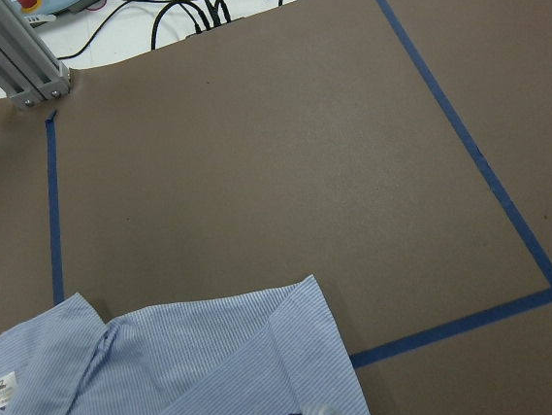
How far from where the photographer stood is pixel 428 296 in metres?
0.354

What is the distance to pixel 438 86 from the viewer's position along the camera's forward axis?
441mm

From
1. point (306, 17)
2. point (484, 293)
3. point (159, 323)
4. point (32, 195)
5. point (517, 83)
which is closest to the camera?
point (484, 293)

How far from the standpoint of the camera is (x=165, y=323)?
0.373 metres

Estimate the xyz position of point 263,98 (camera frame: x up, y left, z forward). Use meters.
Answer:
(0.115, 0.013, 0.470)

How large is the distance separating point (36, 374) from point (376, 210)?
0.315m

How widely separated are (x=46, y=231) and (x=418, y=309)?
0.353 metres

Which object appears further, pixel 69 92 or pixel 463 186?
pixel 69 92

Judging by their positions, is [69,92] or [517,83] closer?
[517,83]

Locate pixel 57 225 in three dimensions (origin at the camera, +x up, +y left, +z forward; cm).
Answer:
(-1.8, 21.5, 44.0)

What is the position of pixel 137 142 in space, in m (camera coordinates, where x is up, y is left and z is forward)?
(0.069, 0.147, 0.472)

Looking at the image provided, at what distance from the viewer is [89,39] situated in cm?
72.2

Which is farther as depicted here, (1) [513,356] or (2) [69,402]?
(2) [69,402]

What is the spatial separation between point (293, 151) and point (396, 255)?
139 mm

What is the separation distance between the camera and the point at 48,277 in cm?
41.6

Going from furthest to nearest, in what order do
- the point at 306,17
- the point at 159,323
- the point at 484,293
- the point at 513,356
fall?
the point at 306,17 > the point at 159,323 > the point at 484,293 > the point at 513,356

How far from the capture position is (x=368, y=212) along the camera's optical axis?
15.48 inches

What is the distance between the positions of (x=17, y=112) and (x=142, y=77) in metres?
0.151

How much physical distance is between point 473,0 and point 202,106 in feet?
1.037

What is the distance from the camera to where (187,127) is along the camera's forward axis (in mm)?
470

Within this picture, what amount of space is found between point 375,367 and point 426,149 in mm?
199

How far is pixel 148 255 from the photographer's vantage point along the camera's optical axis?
410mm

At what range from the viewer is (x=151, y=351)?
363 mm
